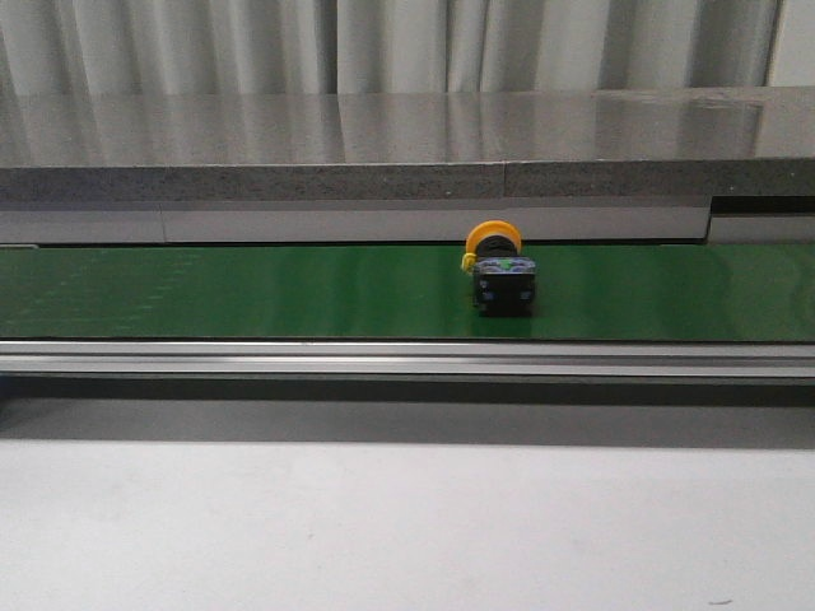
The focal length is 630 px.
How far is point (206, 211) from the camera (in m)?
0.690
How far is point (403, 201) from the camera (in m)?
0.680
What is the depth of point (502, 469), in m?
0.356
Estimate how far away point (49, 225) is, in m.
0.702
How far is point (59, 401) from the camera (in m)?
0.423
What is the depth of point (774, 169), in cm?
63.2
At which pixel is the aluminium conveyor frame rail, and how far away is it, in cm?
(17, 357), 37.5 cm
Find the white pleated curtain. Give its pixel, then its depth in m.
(50, 49), 1.261 m
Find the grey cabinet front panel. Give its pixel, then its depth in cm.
(787, 220), 67.1 cm
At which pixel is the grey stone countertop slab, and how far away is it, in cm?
(759, 141), 122.1 cm
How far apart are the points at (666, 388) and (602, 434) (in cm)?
7.4
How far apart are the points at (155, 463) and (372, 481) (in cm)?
12.8
